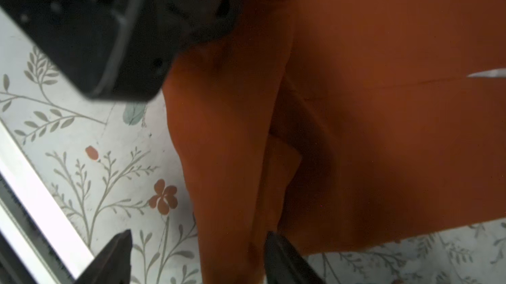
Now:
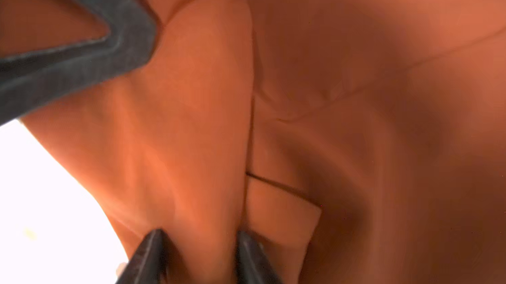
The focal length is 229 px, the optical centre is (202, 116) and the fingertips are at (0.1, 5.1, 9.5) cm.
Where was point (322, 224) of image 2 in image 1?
[302, 165]
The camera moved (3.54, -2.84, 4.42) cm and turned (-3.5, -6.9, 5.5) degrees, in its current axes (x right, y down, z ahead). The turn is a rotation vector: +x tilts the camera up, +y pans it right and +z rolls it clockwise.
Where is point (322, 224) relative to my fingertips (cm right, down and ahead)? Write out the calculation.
In image 1: (302, 165)
Lens distortion: small
With the camera's turn undone = (302, 165) rotated by (3.5, 6.9, -5.5) degrees = (339, 142)
Parallax in y = 142 - 224 = -82 px
Pixels from centre = 142 - 116 = 26 px
Depth = (focal length · move down - pixels from centre · move ahead) / parallax = (229 · (-2.84) - 26 · 4.42) / (-82) = (-650.36 - 114.92) / (-82) = -765.28 / (-82) = 9.3 cm
Right of the camera ≈ 4.9 cm
Down from the camera ≈ 4.1 cm
From the fingertips = (right, down, depth) - fingertips = (4.9, 4.1, 9.3) - (0.1, 5.1, 9.5) = (4.8, -1.0, -0.2) cm
If I closed now, would that point be between the fingertips? maybe
